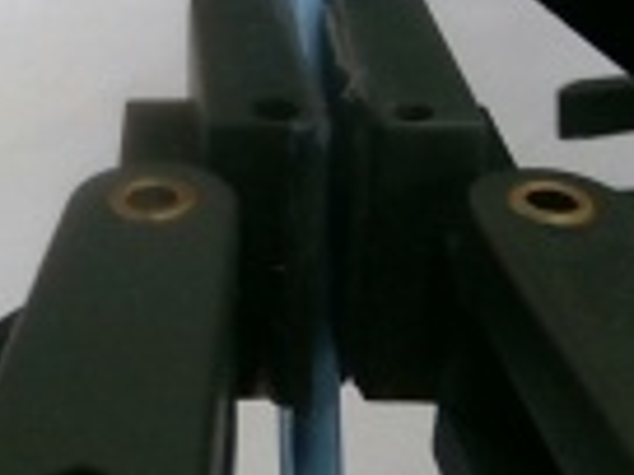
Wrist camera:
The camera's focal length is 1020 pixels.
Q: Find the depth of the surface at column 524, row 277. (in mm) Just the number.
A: 73
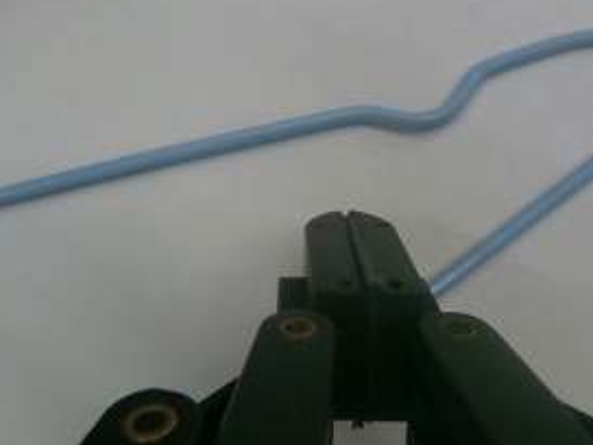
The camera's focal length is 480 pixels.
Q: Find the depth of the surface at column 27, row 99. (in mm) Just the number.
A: 146
